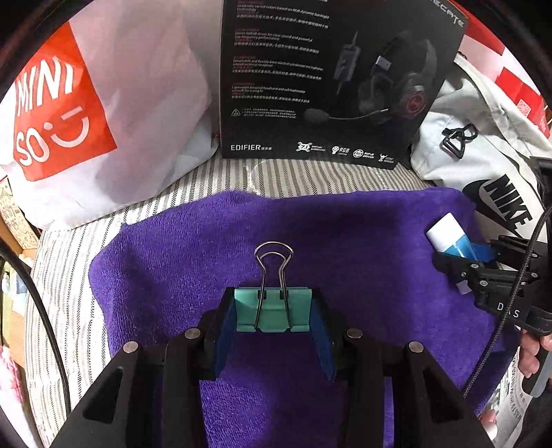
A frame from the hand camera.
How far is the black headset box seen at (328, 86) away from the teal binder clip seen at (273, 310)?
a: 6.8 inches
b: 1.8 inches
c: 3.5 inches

a

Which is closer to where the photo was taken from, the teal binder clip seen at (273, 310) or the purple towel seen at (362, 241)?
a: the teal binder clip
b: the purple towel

a

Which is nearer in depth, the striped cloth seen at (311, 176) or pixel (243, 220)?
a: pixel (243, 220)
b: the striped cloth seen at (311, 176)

a

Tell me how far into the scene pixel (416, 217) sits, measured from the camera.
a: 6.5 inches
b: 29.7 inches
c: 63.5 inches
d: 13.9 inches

a

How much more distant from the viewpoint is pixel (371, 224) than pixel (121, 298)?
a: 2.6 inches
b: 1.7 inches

a

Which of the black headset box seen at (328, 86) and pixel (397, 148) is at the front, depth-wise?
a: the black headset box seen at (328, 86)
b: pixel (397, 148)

a

